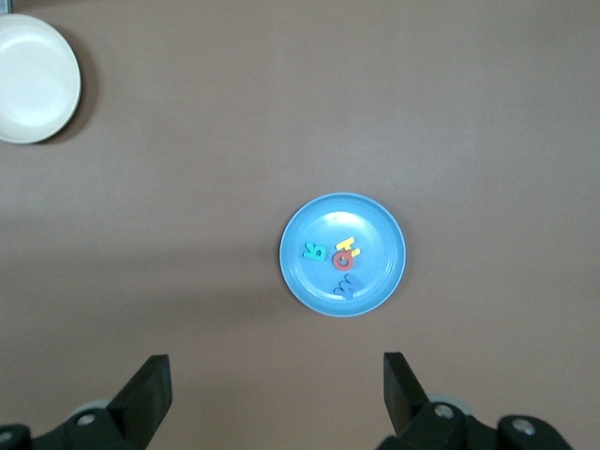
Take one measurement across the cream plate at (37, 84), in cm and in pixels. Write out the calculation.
Actual span ~ 18.8 cm
Edges: (40, 20), (40, 141)
Apparent span = 141 - 20 = 121 px
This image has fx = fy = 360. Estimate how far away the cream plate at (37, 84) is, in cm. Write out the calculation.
Depth = focal length * actual span / apparent span = 360 * 18.8 / 121 = 55.9 cm
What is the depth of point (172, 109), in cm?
59.0
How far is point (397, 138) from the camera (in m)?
0.577
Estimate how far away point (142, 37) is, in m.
0.583
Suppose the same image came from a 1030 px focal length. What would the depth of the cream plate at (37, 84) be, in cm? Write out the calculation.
Depth = focal length * actual span / apparent span = 1030 * 18.8 / 121 = 160.0 cm
